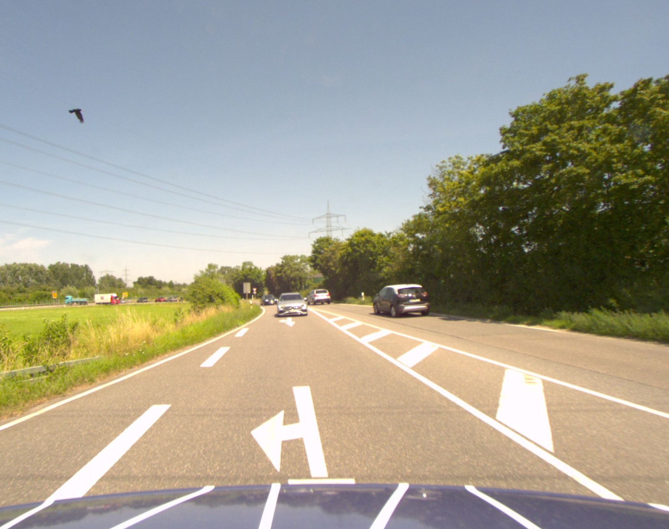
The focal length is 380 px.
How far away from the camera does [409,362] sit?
8623mm

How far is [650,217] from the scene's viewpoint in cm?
1276

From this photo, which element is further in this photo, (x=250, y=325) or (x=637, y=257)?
(x=250, y=325)

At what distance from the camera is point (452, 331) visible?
46.0 feet

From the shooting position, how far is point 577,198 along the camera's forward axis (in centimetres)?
1396

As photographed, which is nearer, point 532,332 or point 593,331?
point 593,331

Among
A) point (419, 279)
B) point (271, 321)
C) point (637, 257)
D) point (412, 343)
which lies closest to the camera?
point (412, 343)

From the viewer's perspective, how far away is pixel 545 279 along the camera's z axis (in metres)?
16.1

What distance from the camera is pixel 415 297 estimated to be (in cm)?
1753

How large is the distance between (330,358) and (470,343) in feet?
14.3

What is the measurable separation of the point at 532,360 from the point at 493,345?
2.02m

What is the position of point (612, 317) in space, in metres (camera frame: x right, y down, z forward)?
(8.47, 1.73, 13.20)

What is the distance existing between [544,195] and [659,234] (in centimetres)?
359

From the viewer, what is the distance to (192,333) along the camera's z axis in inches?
502

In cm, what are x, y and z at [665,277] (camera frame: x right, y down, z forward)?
(917, 45, 1232)

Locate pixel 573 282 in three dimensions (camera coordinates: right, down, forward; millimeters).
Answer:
(8363, 723, 15089)

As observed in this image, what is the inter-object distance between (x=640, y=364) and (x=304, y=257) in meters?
59.7

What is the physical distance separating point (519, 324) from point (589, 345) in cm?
388

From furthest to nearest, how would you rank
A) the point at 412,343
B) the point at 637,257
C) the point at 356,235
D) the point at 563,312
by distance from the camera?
the point at 356,235 > the point at 563,312 > the point at 637,257 > the point at 412,343

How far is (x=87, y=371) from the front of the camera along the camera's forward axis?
694 centimetres

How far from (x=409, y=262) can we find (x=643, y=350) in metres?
20.1

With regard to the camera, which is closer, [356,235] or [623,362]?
[623,362]

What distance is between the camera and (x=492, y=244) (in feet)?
64.6
